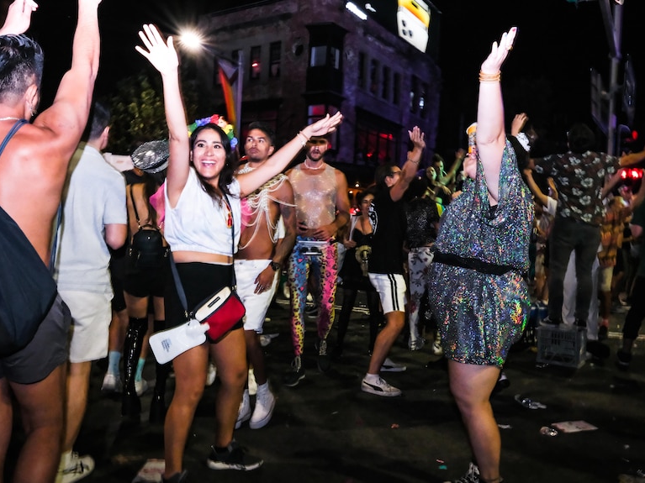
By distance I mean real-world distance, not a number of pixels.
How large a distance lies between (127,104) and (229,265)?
24.7 meters

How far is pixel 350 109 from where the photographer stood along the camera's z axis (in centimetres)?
3229

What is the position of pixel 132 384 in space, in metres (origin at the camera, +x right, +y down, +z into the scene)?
(-1.52, 1.14, 4.60)

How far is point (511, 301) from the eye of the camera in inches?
119

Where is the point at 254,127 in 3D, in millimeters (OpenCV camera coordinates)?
(-579, -973, 4882)

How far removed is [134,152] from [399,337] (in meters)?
4.87

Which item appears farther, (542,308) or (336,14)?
(336,14)

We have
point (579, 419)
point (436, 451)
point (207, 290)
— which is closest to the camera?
point (207, 290)

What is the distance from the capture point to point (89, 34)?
8.28 feet

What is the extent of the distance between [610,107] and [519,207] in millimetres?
11436

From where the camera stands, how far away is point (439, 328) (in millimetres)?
3263

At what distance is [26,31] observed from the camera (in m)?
2.98

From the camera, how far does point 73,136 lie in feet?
7.80

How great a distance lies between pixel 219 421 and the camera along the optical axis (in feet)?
11.5

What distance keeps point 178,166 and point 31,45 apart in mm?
912

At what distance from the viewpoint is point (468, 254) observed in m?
3.04

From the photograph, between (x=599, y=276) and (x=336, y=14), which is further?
(x=336, y=14)

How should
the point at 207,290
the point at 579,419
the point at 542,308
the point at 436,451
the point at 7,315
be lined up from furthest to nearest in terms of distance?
1. the point at 542,308
2. the point at 579,419
3. the point at 436,451
4. the point at 207,290
5. the point at 7,315

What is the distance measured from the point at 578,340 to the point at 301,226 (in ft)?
10.9

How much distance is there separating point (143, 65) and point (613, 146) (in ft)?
72.4

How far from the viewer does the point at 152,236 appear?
4.44m

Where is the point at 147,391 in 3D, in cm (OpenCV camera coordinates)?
(-160, 137, 525)

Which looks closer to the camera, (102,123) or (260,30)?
(102,123)
